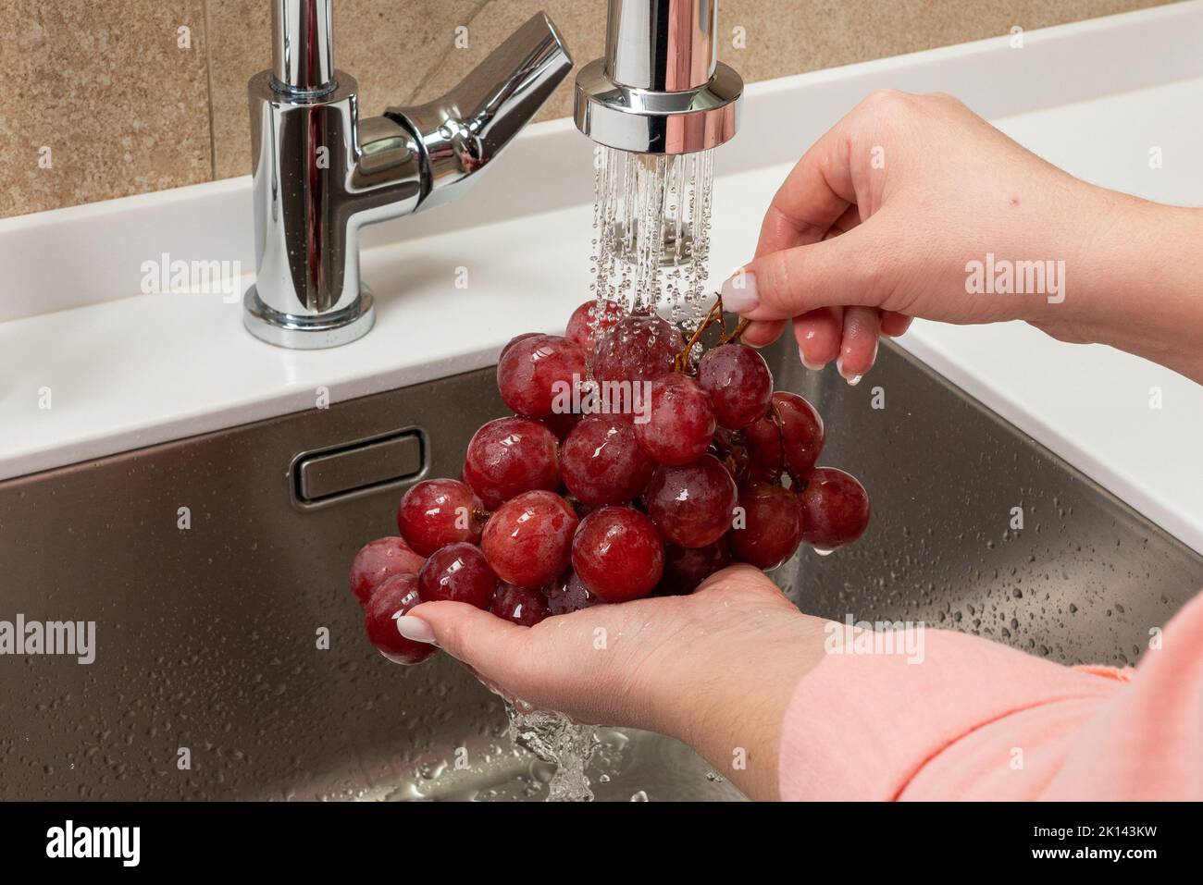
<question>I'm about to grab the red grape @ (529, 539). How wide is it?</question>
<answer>26 mm</answer>
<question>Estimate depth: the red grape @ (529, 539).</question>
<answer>577 mm</answer>
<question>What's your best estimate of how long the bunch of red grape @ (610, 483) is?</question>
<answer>142 mm</answer>
